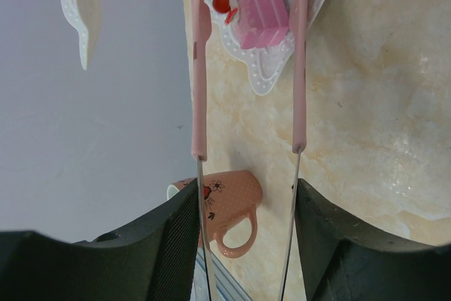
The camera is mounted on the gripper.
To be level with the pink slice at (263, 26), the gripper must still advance 4.1 inches.
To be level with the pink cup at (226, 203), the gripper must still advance 2.0 inches.
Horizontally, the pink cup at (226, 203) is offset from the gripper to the left.
